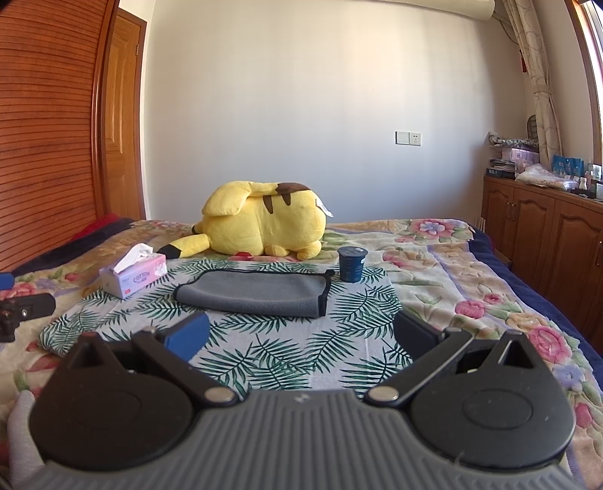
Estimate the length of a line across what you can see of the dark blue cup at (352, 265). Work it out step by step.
Real size ≈ 7.8 cm
Edges: (352, 246), (352, 282)
Apparent size = 282 - 246 = 36 px
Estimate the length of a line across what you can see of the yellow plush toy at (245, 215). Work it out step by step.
Real size ≈ 20.8 cm
Edges: (245, 181), (245, 252)
Apparent size = 252 - 181 = 71 px
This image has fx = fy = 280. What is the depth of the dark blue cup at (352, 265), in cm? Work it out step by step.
Depth = focal length * real size / apparent size = 280 * 7.8 / 36 = 60.7 cm
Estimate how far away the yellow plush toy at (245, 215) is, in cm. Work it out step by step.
Depth = focal length * real size / apparent size = 280 * 20.8 / 71 = 82.0 cm
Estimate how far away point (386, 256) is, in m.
0.775
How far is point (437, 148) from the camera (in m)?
1.548
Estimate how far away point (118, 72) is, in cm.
132.0
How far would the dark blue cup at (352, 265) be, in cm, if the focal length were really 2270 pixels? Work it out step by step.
Depth = focal length * real size / apparent size = 2270 * 7.8 / 36 = 491.8 cm
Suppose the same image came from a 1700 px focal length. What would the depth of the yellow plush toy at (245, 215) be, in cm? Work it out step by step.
Depth = focal length * real size / apparent size = 1700 * 20.8 / 71 = 498.0 cm
